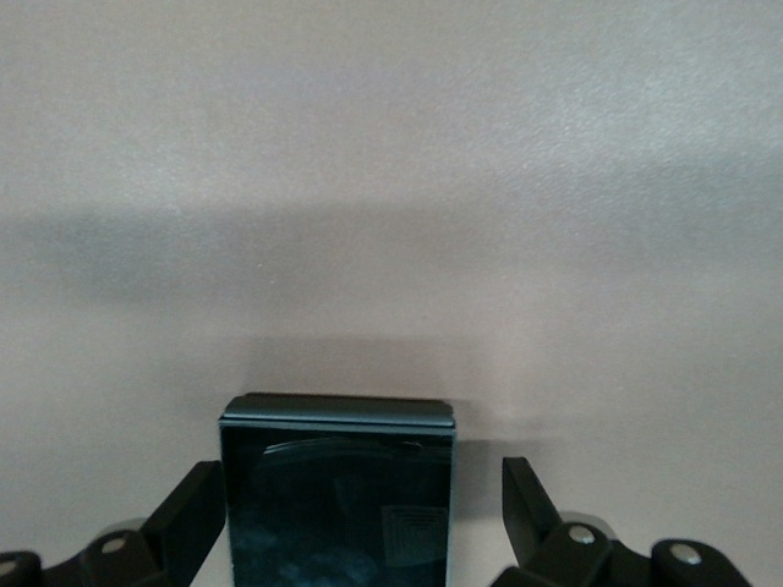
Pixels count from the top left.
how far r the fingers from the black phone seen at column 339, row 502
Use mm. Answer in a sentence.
Measured from the fingertips, the black phone seen at column 339, row 502 is 19 mm away.

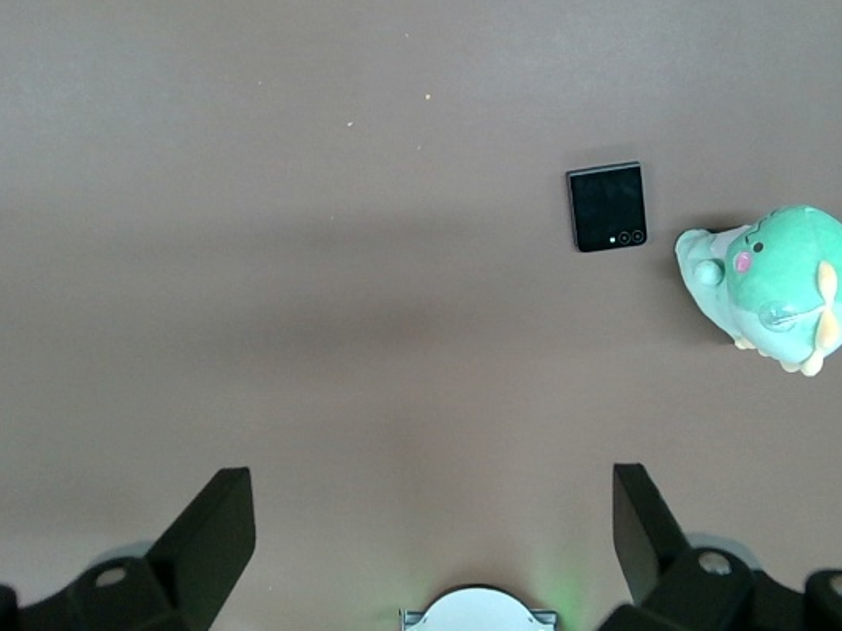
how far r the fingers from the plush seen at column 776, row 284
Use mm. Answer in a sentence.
Measured from the fingertips, the plush seen at column 776, row 284 is 378 mm away.

